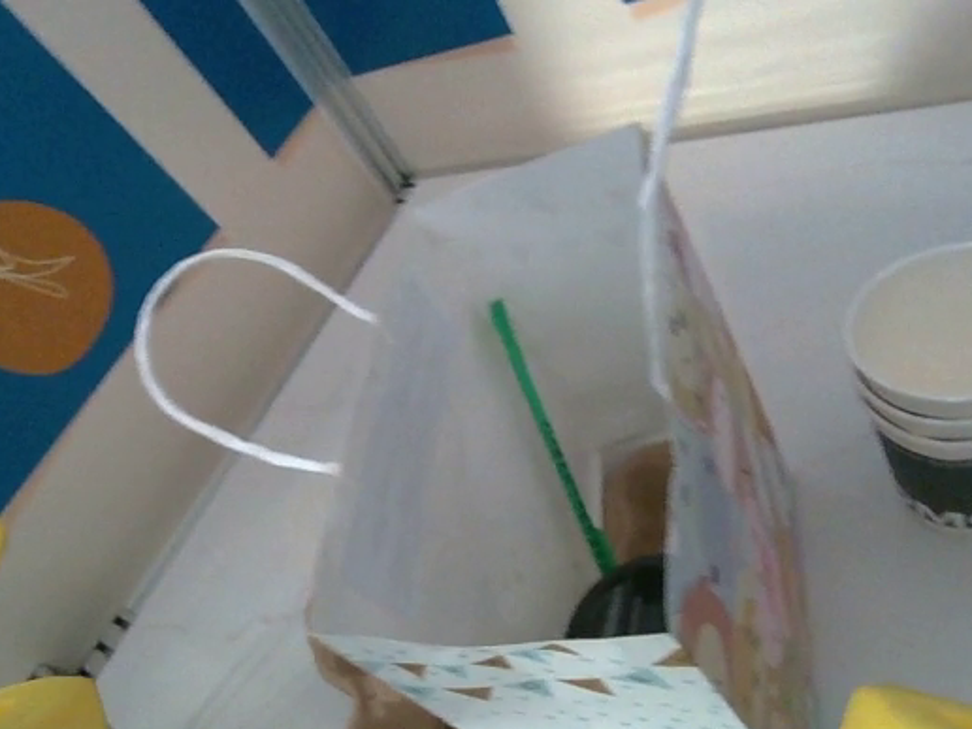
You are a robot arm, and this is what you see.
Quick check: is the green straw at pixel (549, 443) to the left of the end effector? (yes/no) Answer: no
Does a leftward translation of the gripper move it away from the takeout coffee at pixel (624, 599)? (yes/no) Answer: yes
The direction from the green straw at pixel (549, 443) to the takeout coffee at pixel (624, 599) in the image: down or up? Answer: down
